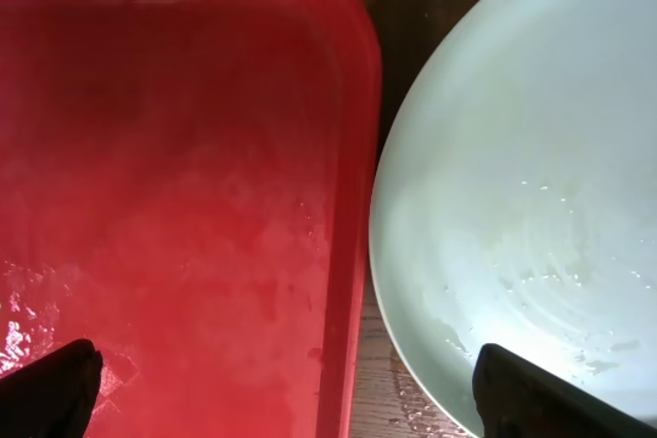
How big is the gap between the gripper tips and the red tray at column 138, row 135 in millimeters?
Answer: 124 millimetres
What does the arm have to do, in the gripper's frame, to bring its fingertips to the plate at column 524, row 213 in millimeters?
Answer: right by 90 millimetres; up by 11 millimetres; forward by 64 millimetres
